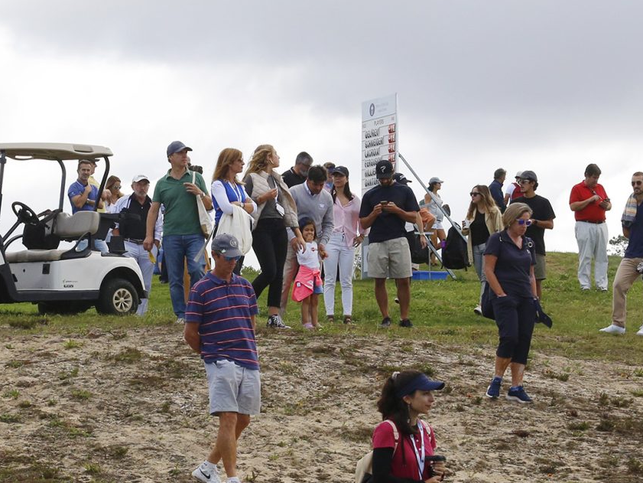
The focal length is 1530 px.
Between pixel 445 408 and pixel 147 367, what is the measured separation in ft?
9.71

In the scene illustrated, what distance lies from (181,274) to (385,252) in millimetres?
2627

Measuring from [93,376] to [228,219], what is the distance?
237 centimetres

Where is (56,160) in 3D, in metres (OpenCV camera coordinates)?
(-3.36, -1.03, 19.35)

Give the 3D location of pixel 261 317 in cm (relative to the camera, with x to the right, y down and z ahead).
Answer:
(-78, 98, 1975)

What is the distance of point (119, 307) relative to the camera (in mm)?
18997

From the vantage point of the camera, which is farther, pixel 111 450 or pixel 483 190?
pixel 483 190

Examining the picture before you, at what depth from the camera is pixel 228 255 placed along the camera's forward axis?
10997 mm

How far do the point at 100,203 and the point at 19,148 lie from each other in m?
1.64

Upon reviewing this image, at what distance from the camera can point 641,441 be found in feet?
46.5

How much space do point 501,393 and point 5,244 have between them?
642cm

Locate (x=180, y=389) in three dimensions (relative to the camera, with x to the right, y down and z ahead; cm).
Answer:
(-135, 142, 1462)

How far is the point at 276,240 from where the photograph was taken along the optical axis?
16.1m

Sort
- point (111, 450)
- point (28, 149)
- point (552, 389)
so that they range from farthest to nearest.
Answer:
point (28, 149) → point (552, 389) → point (111, 450)

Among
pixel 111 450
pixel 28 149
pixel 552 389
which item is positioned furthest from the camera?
pixel 28 149

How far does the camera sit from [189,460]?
12890 millimetres

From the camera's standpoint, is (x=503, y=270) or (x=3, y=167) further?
(x=3, y=167)

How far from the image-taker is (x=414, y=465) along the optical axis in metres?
8.19

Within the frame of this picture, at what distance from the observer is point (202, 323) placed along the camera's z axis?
11102 millimetres

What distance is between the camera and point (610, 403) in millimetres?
15209

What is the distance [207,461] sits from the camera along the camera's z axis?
12.1 m

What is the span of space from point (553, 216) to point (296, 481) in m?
6.84

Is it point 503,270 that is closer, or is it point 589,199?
point 503,270
